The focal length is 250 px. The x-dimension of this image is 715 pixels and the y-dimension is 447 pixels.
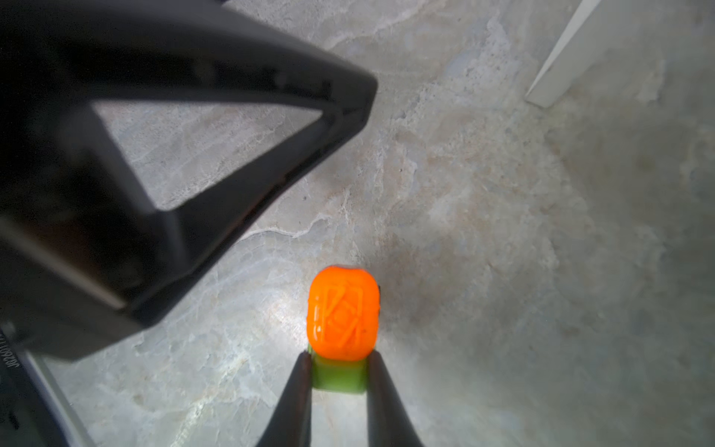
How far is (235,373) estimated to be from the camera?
0.535 ft

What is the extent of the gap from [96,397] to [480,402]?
265mm

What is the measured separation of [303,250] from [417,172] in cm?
8.2

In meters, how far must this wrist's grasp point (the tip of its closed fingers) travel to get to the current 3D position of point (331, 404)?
0.072

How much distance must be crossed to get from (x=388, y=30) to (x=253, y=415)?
24.2 centimetres

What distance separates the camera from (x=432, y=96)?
0.148 meters

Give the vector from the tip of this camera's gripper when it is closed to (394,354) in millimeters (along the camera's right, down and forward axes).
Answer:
(32, 19, 46)

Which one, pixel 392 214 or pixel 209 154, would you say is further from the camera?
pixel 209 154

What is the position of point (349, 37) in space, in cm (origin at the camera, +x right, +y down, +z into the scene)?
(0.7, -11.3, 16.4)

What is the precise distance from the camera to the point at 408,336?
0.140 meters

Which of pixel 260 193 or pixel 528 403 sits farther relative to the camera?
pixel 528 403

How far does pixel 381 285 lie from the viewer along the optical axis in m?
0.146

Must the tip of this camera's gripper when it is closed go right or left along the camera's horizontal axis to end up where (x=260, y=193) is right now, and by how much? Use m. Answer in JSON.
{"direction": "left", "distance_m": 0.019}

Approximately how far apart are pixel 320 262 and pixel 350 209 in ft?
0.118

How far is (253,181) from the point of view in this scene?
0.064m

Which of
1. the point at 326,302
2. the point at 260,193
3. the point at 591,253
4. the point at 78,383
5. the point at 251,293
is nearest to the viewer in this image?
the point at 260,193

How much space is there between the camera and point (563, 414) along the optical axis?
12.1 cm

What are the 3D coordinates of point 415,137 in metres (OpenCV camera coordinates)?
(0.046, -0.047, 0.148)

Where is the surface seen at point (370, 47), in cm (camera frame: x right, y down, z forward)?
(2.0, -10.4, 16.0)

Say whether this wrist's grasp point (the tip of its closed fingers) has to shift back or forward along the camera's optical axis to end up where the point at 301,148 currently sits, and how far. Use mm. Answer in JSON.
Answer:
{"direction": "back", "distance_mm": 28}

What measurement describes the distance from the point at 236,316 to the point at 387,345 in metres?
0.098

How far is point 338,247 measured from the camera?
0.504 feet

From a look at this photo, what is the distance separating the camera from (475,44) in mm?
144

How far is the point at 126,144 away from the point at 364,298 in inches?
9.03

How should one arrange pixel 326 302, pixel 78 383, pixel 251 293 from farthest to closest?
pixel 78 383 > pixel 251 293 > pixel 326 302

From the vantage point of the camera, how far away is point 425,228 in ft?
0.469
